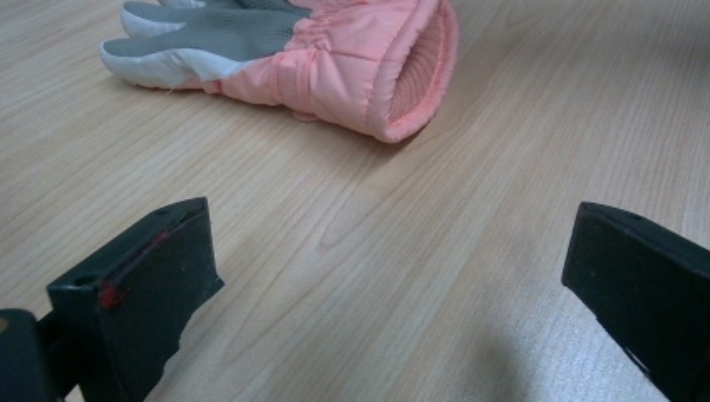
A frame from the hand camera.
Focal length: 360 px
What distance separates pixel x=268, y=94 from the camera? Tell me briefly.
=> The distance between the lens and pixel x=268, y=94 is 178 mm.
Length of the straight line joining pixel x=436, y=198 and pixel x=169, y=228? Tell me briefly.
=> The segment joining pixel x=436, y=198 and pixel x=169, y=228 has a length of 103 mm.
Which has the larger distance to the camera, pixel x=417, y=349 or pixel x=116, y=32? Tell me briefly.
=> Of pixel x=417, y=349 and pixel x=116, y=32, the one sitting further away is pixel x=116, y=32.
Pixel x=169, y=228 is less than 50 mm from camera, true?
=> Nope
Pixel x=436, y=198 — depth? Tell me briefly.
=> Pixel x=436, y=198 sits 148 mm from the camera.
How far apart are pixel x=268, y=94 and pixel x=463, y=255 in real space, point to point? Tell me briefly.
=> distance from pixel x=268, y=94 to pixel x=463, y=255 is roughly 118 mm
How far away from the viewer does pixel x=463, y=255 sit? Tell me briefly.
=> In this image, the depth of pixel x=463, y=255 is roughly 131 mm.
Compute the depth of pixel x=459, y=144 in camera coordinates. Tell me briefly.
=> Pixel x=459, y=144 lies at roughly 166 mm from the camera.
